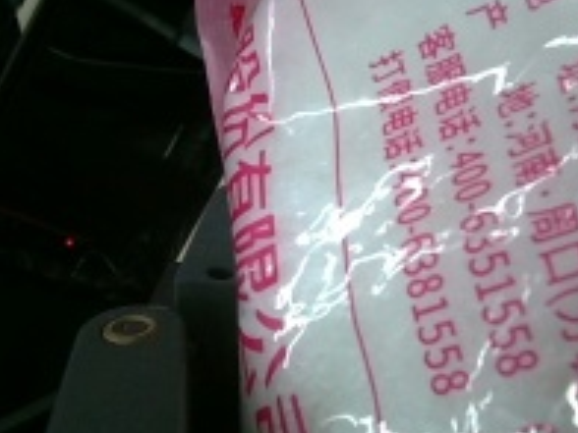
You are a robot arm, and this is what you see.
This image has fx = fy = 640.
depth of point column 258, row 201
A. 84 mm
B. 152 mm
A
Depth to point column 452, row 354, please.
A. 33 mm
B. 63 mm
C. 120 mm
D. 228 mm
B
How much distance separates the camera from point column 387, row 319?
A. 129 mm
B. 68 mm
B
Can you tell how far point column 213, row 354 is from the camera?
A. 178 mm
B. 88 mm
B
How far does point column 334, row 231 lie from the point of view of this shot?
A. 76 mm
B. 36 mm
A
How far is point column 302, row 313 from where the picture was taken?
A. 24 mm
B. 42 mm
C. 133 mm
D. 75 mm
D
